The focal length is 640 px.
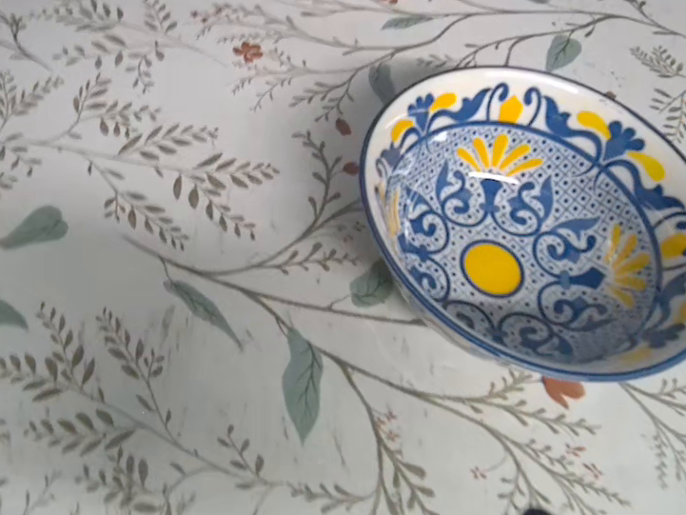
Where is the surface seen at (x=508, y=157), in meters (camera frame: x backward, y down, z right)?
(-0.299, -0.042, 0.068)

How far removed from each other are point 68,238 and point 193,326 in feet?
0.225

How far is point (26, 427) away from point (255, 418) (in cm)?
8.7

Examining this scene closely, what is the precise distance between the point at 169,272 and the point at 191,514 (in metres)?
0.089

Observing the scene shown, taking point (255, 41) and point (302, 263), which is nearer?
point (302, 263)

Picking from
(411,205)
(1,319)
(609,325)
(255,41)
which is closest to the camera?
(1,319)

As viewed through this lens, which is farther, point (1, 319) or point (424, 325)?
point (424, 325)

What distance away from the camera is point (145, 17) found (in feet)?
1.091

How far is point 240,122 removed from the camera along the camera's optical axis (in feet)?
1.020

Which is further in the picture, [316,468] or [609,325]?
[609,325]

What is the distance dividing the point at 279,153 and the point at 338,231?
47 mm

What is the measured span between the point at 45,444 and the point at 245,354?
0.270 feet

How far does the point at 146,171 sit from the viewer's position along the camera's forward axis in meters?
0.288

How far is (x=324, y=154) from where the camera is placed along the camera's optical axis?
0.311m

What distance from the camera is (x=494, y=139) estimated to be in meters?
0.293

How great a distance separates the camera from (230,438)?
0.243 metres

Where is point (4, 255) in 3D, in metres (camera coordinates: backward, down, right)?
(-0.256, 0.001, -0.147)

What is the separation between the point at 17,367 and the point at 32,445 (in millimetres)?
30

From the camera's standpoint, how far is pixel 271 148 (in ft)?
1.007

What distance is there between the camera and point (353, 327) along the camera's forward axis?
274 millimetres

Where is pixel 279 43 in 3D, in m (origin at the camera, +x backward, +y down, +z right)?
(-0.340, -0.109, -0.035)

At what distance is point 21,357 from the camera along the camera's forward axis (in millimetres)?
239

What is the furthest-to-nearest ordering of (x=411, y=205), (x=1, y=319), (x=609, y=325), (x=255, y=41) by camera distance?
(x=255, y=41), (x=411, y=205), (x=609, y=325), (x=1, y=319)
